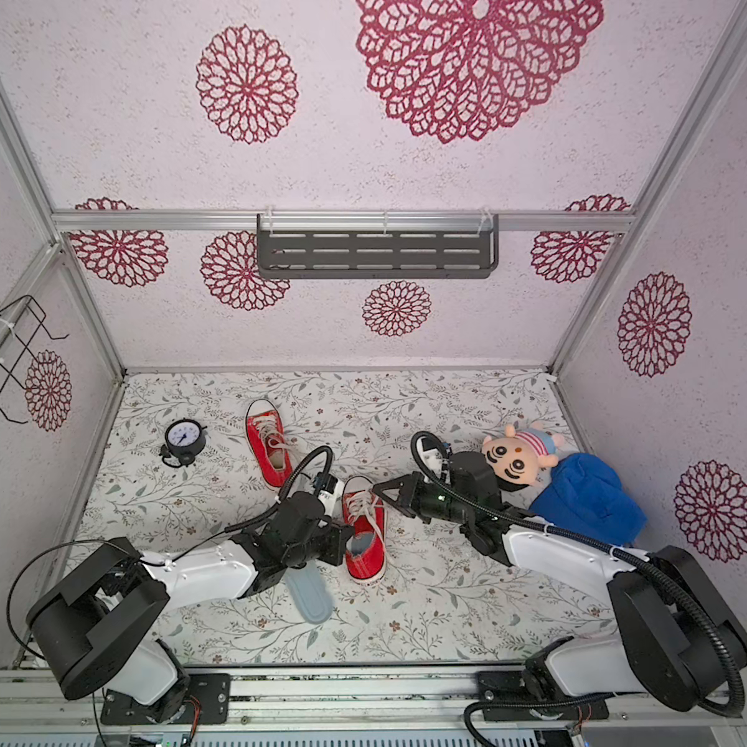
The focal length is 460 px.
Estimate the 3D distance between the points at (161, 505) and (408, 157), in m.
0.848
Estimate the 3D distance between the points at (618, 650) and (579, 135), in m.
0.848
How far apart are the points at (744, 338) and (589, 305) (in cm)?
39.2
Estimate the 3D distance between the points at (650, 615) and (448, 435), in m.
0.687
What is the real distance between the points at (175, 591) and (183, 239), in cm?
76.5
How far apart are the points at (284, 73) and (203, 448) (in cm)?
74.5
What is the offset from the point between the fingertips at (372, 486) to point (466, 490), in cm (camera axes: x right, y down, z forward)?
12.5, -1.7, -15.0
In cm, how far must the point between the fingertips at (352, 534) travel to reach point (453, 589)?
21.9
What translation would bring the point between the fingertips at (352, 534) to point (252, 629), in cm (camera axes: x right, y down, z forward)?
-18.1, 16.0, -3.7
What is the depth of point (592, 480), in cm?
97.7
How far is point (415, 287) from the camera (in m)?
1.106
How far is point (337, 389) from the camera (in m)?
1.201
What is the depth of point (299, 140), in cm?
84.6
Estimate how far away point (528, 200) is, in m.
0.944
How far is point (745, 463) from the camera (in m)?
0.738
